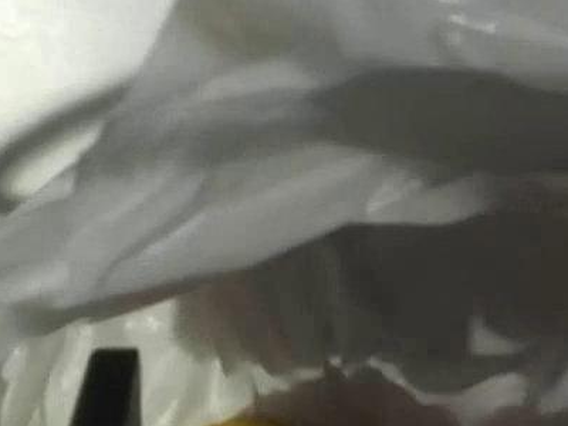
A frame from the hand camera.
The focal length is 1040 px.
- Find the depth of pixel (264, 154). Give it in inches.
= 5.5
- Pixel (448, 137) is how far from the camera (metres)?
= 0.139
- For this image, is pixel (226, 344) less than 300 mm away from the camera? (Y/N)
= Y
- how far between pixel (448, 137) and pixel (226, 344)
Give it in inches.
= 2.6
